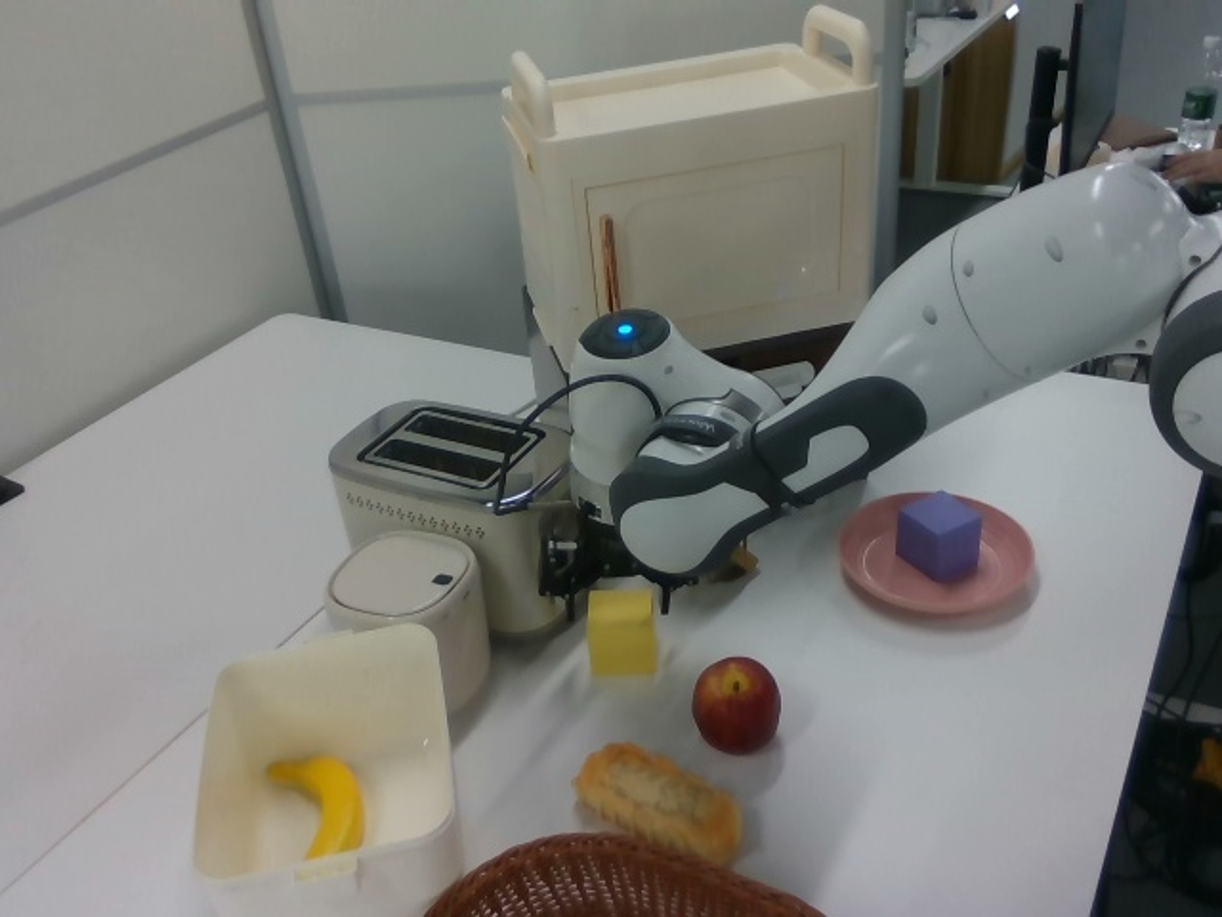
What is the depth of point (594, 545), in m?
1.018
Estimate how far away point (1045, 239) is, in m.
0.651
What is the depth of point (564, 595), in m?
1.086
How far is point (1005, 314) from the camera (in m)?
0.672
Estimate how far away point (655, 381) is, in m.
0.876
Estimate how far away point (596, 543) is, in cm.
101.5
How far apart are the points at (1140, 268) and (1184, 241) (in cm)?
3.2
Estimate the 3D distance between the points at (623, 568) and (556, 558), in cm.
6.5
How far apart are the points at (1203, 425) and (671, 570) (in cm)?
37.5
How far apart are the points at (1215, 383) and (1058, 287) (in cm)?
10.8
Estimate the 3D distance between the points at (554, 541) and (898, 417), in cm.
42.7
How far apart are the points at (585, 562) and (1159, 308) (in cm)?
55.4
